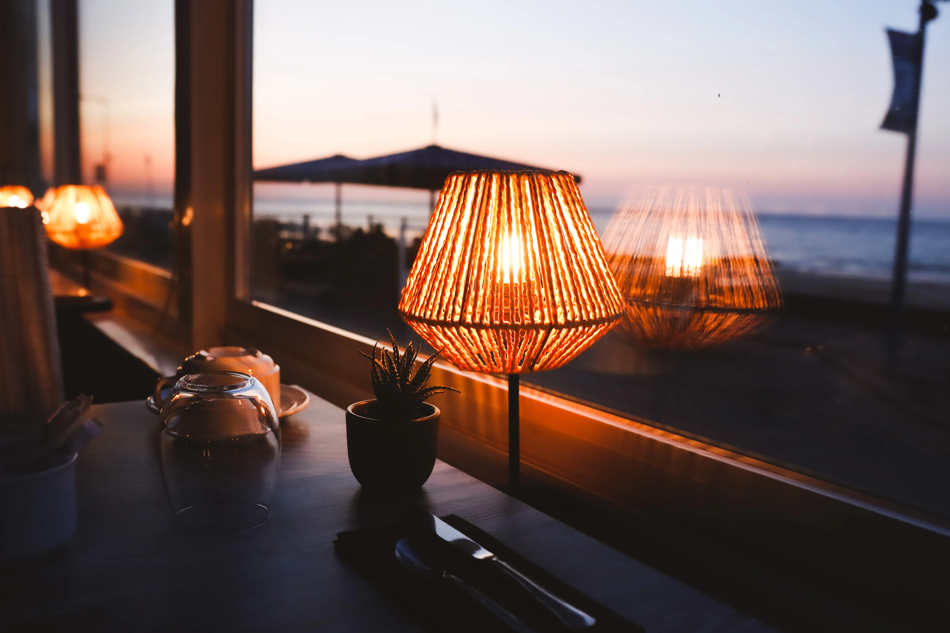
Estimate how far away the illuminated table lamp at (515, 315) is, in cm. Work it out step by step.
Edge pixels: (513, 170), (513, 485)
True size across the line of sight ≈ 32.3 cm
Size in pixels = 485 - 170 = 315 px
Focal length ≈ 710 px
Distance from the camera = focal length × true size / size in pixels = 710 × 32.3 / 315 = 72.8 cm
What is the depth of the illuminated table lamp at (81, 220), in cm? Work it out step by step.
Edge pixels: (43, 221), (121, 221)
True size across the line of sight ≈ 29.3 cm
Size in pixels = 121 - 43 = 78 px
Distance from the camera = focal length × true size / size in pixels = 710 × 29.3 / 78 = 266.7 cm
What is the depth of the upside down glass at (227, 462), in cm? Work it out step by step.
Edge pixels: (220, 371), (220, 532)
True size across the line of sight ≈ 15.4 cm
Size in pixels = 532 - 371 = 161 px
Distance from the camera = focal length × true size / size in pixels = 710 × 15.4 / 161 = 67.9 cm
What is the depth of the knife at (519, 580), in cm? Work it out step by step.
Edge pixels: (423, 520), (588, 628)
True size across the line of sight ≈ 15.2 cm
Size in pixels = √((588 - 423)² + (628 - 520)²) = 197 px
Distance from the camera = focal length × true size / size in pixels = 710 × 15.2 / 197 = 54.8 cm
